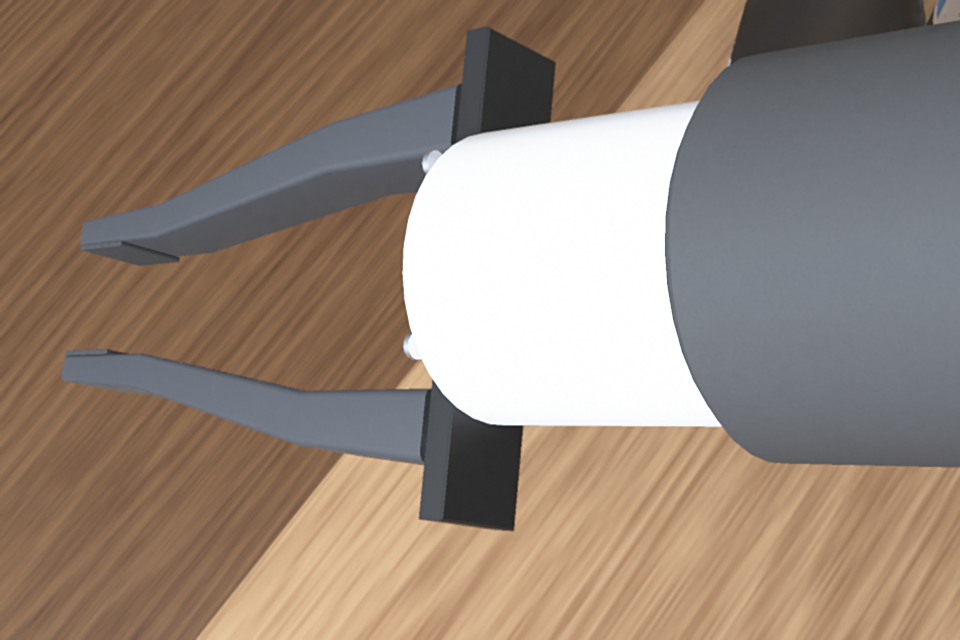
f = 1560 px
Q: Tell me how far into the scene the spot at pixel (x=810, y=335) sits, measured from the camera.
[A] 6.7 cm [B] 12.3 cm [C] 22.4 cm
A: C
Q: Determine whether the spot at pixel (x=594, y=595) is positioned at a distance of less than 90 cm from the camera.
[A] No [B] Yes
A: B
Q: Find which of the spot at pixel (x=15, y=539) and the spot at pixel (x=730, y=31) lies farther from the camera.
[A] the spot at pixel (x=730, y=31) [B] the spot at pixel (x=15, y=539)
A: B
